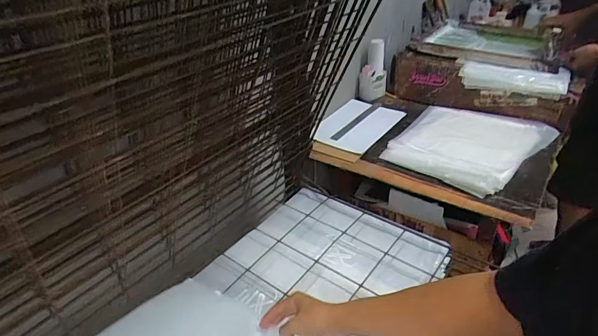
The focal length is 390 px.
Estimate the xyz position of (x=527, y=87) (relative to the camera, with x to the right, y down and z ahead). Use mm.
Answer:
(690, -244, 1172)

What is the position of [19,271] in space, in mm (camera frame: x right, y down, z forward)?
(-389, 145, 540)

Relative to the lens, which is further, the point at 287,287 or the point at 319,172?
the point at 319,172

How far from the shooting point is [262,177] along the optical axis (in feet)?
2.986

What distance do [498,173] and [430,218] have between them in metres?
0.296

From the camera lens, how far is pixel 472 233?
1222mm

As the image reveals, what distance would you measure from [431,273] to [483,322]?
1.163 feet

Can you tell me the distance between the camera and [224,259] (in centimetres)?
83.2

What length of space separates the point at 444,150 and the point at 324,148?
34.6cm

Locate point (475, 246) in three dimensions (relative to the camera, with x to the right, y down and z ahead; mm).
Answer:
(553, 246, 1219)

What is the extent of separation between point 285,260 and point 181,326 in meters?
0.263

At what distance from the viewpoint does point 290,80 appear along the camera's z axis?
74.6cm

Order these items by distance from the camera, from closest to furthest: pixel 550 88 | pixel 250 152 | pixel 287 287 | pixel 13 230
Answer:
pixel 13 230 → pixel 287 287 → pixel 250 152 → pixel 550 88

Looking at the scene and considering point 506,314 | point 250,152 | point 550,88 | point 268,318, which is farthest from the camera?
point 550,88

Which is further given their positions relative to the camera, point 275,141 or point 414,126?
point 414,126

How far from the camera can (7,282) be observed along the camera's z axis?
53.3 centimetres

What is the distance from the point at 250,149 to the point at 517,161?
2.403ft

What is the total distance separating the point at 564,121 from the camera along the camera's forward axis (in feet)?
3.844

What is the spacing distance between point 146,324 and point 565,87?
4.059ft

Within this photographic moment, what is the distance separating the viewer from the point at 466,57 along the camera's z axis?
1.305m

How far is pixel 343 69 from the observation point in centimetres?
76.9

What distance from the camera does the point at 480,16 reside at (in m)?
1.763

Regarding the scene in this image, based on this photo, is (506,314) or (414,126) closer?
(506,314)
